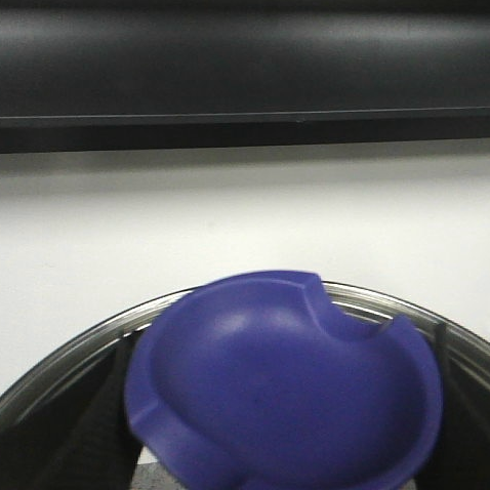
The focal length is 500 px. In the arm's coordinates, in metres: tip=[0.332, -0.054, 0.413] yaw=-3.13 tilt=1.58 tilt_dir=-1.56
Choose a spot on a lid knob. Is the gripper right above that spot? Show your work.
Lid knob: pixel (280, 393)
Spot straight below the gripper: (278, 367)
Error right in the image ≈ 0.000 m
Error up in the image ≈ -0.013 m
Image right, in the arm's axes = (cos(yaw), sin(yaw)) = (cos(-3.13), sin(-3.13)) = (-1.000, -0.012)
Image up, in the arm's axes = (-sin(yaw), cos(yaw)) = (0.012, -1.000)
Move = error right * image right + error up * image up = 0.000 * (-1.000, -0.012) + (-0.013) * (0.012, -1.000) = (0.000, 0.013) m
Goal = tip + move = (0.332, -0.054) + (0.000, 0.013) = (0.332, -0.041) m
Distance to move = sqrt(0.000^2 + 0.013^2) = 0.013 m
Lined up (within 0.02 m)? 0.013 < 0.02, so yes
